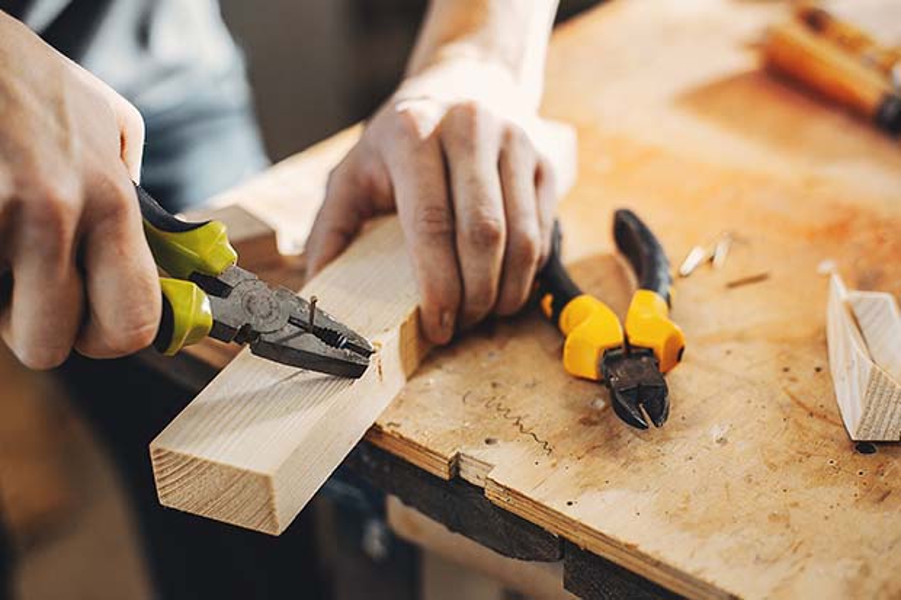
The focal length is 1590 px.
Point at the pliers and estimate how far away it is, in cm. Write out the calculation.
Pixel: (237, 301)
Edge pixels: (144, 234), (362, 374)
Size in the image = sqrt((362 - 144)^2 + (374 - 234)^2) = 259 px
Physical size ≈ 9.8 cm
Distance from the camera = focal length * physical size / size in the image = 1590 * 9.8 / 259 = 60.2 cm
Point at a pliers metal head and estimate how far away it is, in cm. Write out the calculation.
Pixel: (281, 324)
Edge pixels: (191, 279), (368, 365)
Size in the image = sqrt((368 - 191)^2 + (365 - 279)^2) = 197 px
Physical size ≈ 7.5 cm
Distance from the camera = focal length * physical size / size in the image = 1590 * 7.5 / 197 = 60.5 cm
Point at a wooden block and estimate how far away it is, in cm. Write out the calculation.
Pixel: (291, 406)
Edge pixels: (195, 513), (410, 269)
Size in the image = sqrt((410 - 195)^2 + (513 - 269)^2) = 325 px
Physical size ≈ 12.4 cm
Distance from the camera = focal length * physical size / size in the image = 1590 * 12.4 / 325 = 60.7 cm
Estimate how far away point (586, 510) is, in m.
0.594
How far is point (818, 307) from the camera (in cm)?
70.6
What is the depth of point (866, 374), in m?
0.618
